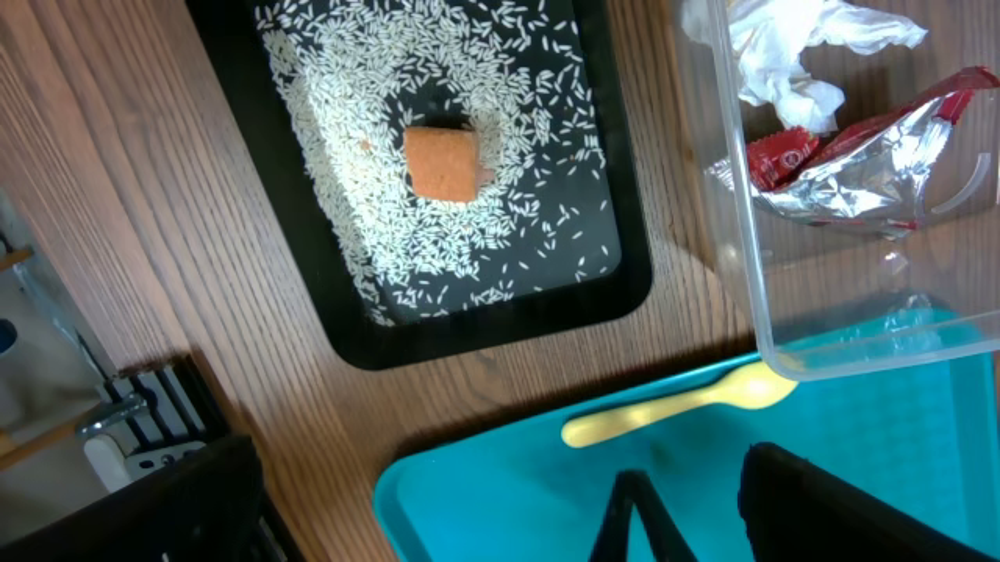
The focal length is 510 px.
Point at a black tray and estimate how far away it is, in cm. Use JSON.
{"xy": [486, 325], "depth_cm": 31.2}
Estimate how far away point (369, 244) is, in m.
0.31
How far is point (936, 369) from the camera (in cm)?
32.2
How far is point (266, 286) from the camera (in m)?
0.33
